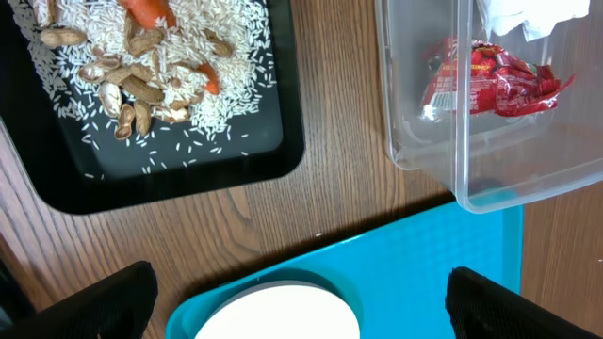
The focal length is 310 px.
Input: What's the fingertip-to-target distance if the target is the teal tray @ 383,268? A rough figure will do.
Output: 28 cm
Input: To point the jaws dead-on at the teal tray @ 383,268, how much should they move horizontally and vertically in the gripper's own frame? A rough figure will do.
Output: right 9 cm, down 18 cm
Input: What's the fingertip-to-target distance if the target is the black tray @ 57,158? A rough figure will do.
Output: 23 cm
